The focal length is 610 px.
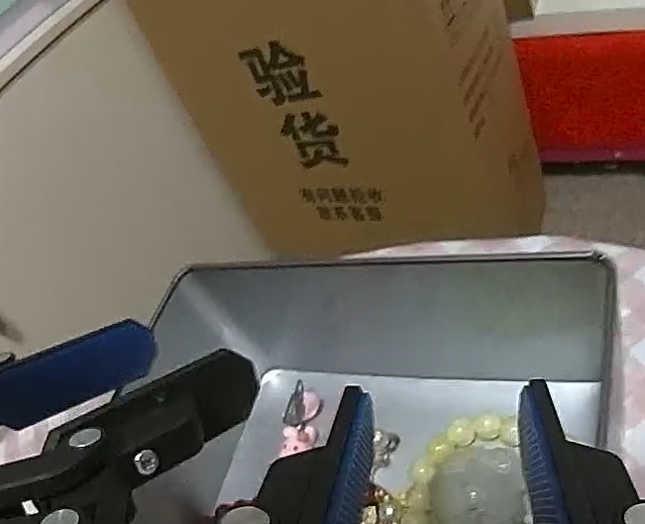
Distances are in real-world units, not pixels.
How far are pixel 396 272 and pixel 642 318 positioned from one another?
97mm

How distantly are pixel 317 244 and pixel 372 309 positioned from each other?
91.6cm

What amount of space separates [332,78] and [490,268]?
27.09 inches

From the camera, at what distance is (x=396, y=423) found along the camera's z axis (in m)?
0.213

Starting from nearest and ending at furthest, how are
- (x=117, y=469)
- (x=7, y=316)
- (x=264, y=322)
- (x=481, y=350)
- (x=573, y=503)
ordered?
(x=573, y=503) → (x=117, y=469) → (x=481, y=350) → (x=264, y=322) → (x=7, y=316)

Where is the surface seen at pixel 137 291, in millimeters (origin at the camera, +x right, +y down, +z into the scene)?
(-296, 46, 943)

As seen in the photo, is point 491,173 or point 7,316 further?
point 491,173

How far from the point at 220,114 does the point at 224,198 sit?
0.185m

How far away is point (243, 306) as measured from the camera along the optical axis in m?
0.216

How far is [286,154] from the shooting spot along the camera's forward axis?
3.133 ft

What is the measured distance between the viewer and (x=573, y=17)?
3.228ft

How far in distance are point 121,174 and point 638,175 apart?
1.009 meters

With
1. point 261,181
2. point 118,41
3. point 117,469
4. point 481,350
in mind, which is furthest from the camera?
point 261,181

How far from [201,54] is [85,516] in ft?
2.835

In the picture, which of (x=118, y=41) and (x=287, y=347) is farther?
(x=118, y=41)

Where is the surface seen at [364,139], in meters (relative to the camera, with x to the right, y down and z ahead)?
(0.057, -0.175, 0.863)

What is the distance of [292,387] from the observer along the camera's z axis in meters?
0.241

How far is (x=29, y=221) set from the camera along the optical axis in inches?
30.27

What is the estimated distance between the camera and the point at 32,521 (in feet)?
0.262

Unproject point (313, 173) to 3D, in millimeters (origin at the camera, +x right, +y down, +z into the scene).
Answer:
(-16, -138, 963)

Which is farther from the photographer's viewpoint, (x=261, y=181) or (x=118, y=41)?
(x=261, y=181)

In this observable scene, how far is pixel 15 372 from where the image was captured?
0.498 ft

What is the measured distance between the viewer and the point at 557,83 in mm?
1045
